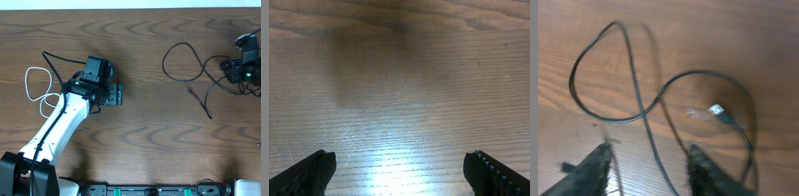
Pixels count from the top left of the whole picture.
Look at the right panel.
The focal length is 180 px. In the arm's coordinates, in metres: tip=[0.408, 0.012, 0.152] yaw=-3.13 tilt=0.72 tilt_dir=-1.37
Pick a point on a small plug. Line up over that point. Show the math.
Small plug: at (717, 110)
Going straight down, the gripper lands at: (666, 153)
Error right in the image ≈ 0.074 m
Error up in the image ≈ 0.058 m
Image right, in the arm's axes = (cos(yaw), sin(yaw)) = (cos(-3.13), sin(-3.13)) = (-1.000, -0.012)
Image up, in the arm's axes = (-sin(yaw), cos(yaw)) = (0.012, -1.000)
Move = error right · image right + error up · image up = 0.074 · (-1.000, -0.012) + 0.058 · (0.012, -1.000) = (-0.073, -0.059) m
New position = tip + move = (0.408, 0.012) + (-0.073, -0.059) = (0.335, -0.047) m
Length of the move = √((-0.073)² + (-0.059)²) = 0.094 m
Lined up already (within 0.02 m)? 0.094 ≥ 0.02, so no
